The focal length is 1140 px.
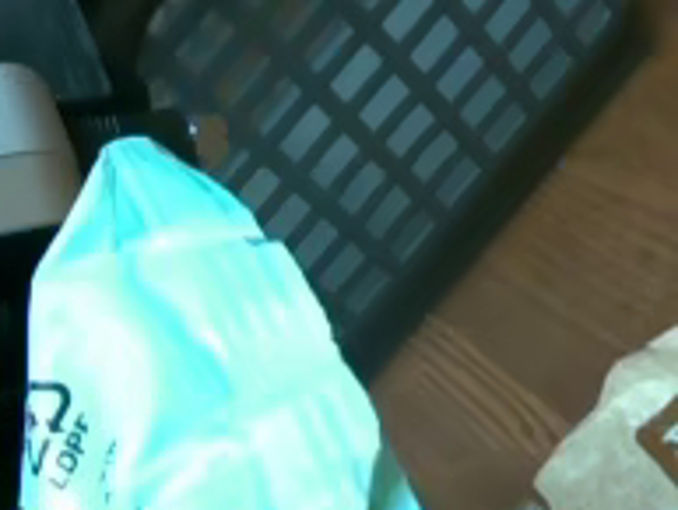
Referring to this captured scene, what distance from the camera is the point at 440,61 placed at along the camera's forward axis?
1.813 feet

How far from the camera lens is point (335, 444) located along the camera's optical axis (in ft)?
0.248

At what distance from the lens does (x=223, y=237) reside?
8.8cm

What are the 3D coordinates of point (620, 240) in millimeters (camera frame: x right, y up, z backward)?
(139, 6, -567)

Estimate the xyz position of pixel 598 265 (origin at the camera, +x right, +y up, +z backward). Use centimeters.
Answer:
(12.8, -0.6, -56.7)

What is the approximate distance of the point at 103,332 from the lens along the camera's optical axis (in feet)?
0.270

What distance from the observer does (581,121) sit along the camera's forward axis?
0.627 m

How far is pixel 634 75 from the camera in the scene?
2.063 ft

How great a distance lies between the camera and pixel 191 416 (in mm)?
77

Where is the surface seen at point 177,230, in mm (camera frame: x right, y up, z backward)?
(-12, 2, -88)

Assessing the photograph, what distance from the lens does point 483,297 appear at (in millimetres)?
610

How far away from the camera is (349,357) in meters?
0.607
